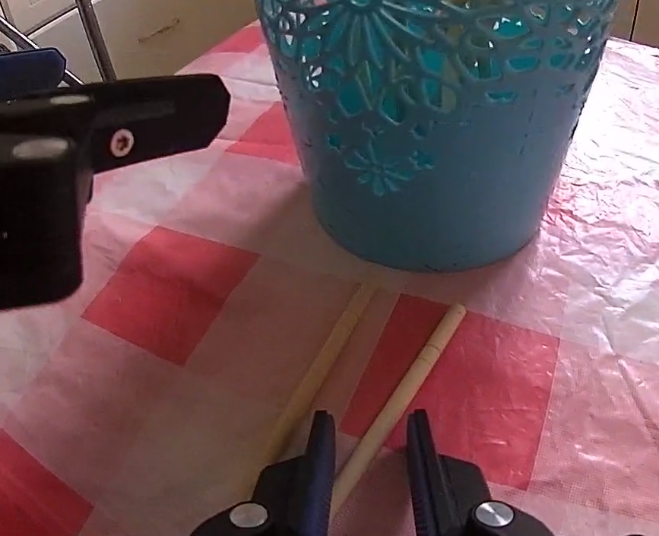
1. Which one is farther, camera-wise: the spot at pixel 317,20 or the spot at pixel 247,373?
spot at pixel 247,373
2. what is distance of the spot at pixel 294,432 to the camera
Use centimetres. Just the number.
12.8
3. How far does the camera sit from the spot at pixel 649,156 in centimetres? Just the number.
19.8
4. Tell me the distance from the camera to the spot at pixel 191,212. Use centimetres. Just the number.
20.2
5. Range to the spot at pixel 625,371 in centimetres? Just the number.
12.5
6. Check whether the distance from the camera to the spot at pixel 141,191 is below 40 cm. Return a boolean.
True
